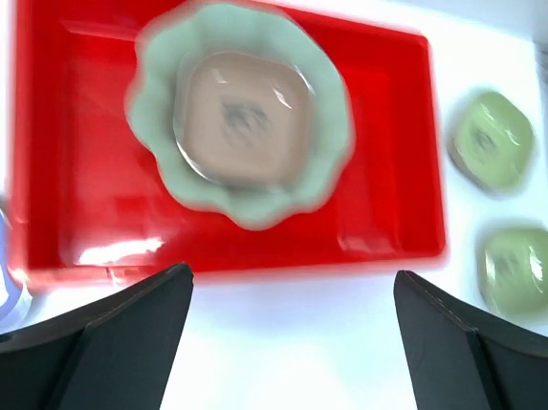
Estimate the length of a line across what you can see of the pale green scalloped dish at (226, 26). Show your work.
Actual size ≈ 23.2 cm
Edge pixels: (128, 95), (352, 137)
Size in the image = sqrt((352 - 128)^2 + (137 - 95)^2) = 228 px
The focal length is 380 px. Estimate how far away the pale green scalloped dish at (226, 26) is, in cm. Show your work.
Distance from the camera = focal length * actual size / size in the image = 380 * 23.2 / 228 = 38.7 cm
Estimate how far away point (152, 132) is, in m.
0.349
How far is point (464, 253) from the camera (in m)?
0.551
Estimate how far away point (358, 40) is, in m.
0.449
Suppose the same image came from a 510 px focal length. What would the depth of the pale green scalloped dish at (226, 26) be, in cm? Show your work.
Distance from the camera = focal length * actual size / size in the image = 510 * 23.2 / 228 = 51.9 cm
